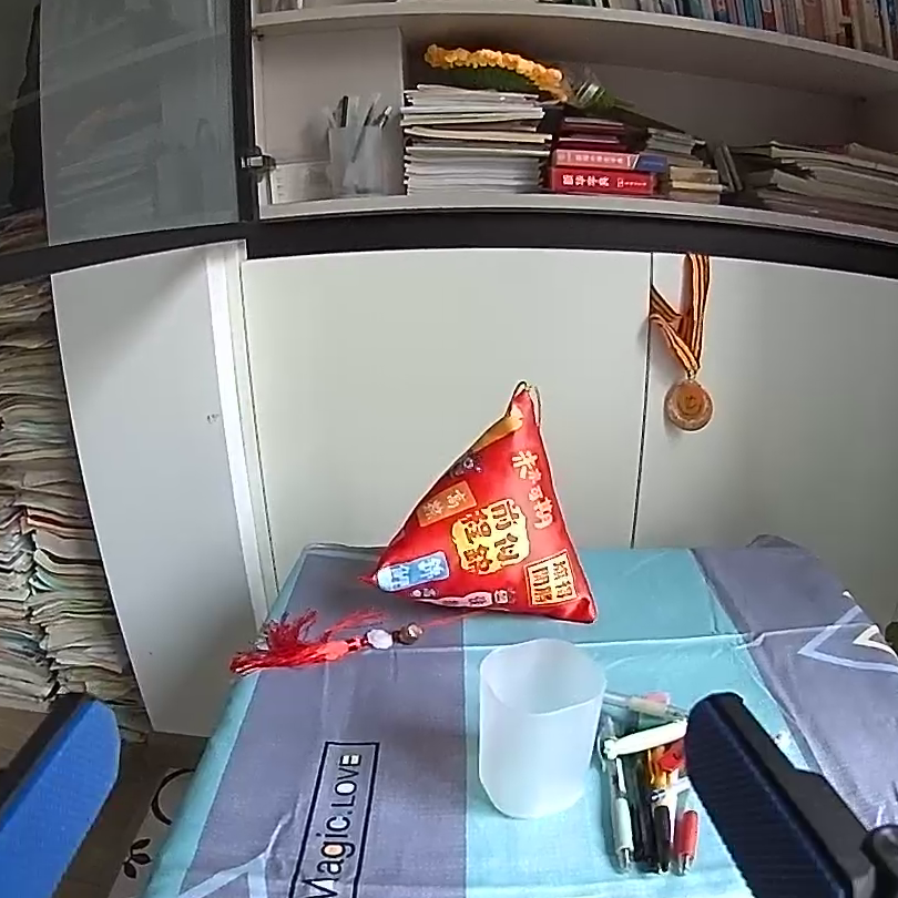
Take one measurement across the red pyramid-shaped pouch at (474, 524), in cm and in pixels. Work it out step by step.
Real size ≈ 15.4 cm
Edges: (387, 549), (558, 501)
Size in the image = √((558 - 387)² + (549 - 501)²) = 178 px
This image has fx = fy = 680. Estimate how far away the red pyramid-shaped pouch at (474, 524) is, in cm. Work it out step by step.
Distance from the camera = focal length · real size / size in the image = 680 · 15.4 / 178 = 58.8 cm
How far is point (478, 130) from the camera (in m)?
0.789
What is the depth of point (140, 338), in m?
0.802
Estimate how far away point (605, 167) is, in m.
0.754
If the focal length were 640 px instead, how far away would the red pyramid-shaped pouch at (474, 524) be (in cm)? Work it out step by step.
Distance from the camera = focal length · real size / size in the image = 640 · 15.4 / 178 = 55.4 cm
